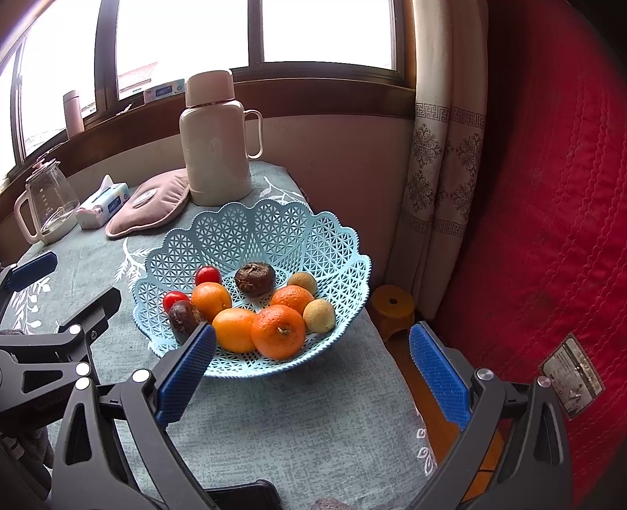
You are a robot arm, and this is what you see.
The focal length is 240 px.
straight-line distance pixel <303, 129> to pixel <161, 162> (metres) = 0.42
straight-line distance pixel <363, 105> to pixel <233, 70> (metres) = 0.42
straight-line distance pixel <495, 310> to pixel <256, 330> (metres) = 0.88
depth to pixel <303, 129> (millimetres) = 630
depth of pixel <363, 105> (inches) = 25
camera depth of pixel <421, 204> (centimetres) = 76
